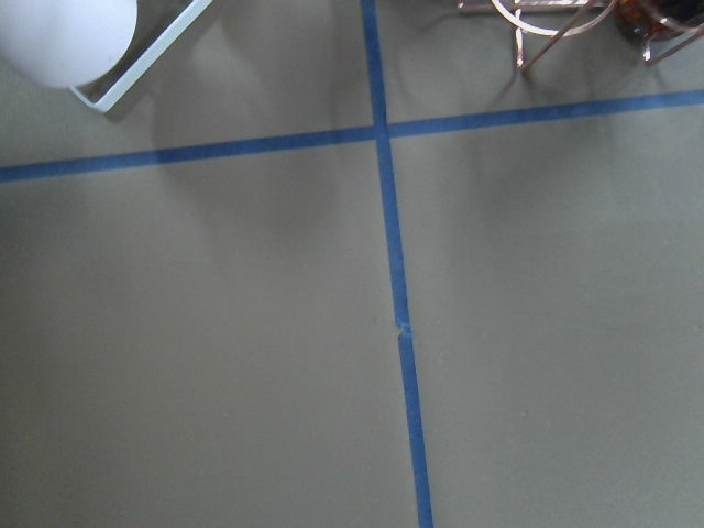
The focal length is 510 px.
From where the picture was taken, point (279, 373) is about 34.8 cm away.
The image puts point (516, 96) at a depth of 34.9 cm.
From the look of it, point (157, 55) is 33.9 cm from the camera.
